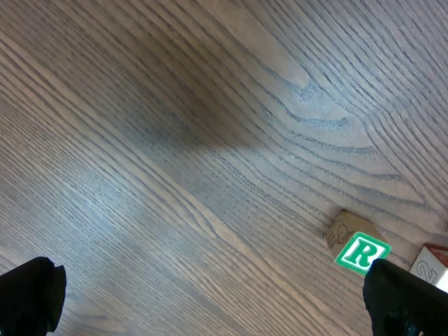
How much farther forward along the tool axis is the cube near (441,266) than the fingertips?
Roughly 4 inches

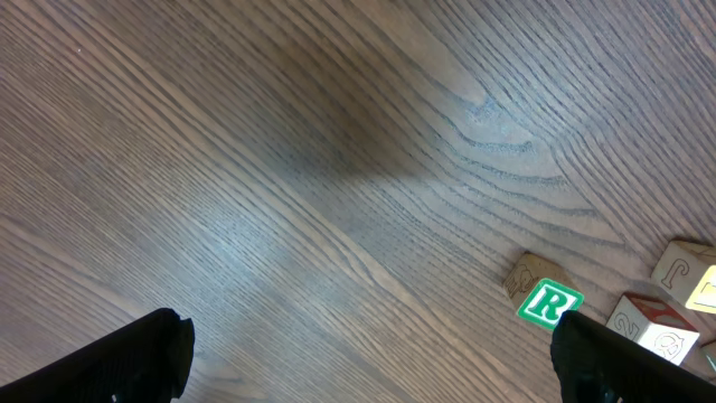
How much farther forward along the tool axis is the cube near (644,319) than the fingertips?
Roughly 4 inches

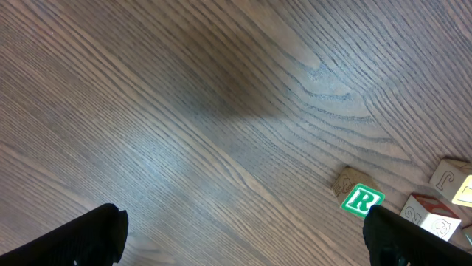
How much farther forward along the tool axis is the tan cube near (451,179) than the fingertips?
Roughly 4 inches

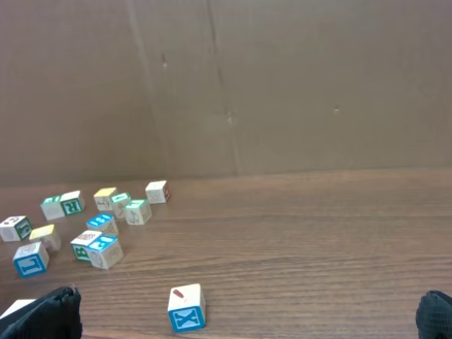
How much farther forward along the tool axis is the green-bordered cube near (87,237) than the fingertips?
Roughly 12 inches

